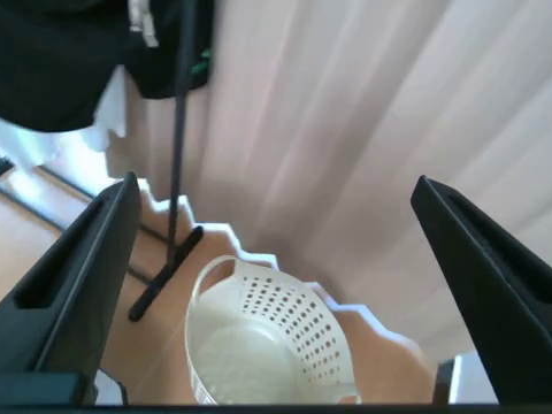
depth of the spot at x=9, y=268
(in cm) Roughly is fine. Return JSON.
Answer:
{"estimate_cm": 110}
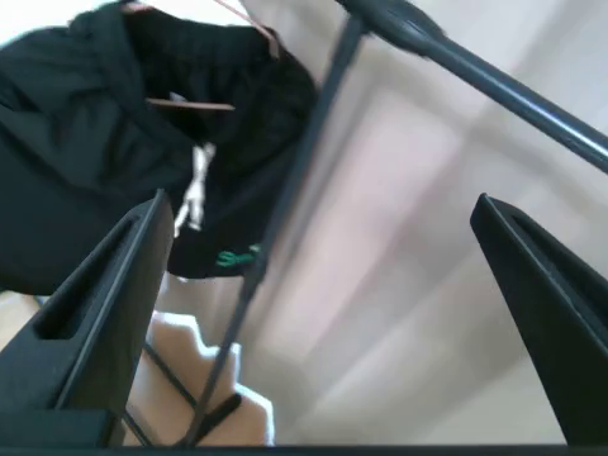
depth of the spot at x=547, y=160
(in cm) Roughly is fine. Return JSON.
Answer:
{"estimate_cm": 53}
